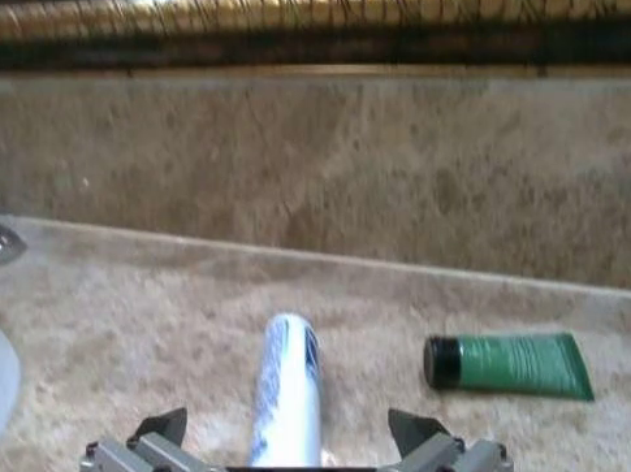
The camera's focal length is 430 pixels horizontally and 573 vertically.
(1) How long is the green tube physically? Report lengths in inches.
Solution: 4.1 inches.
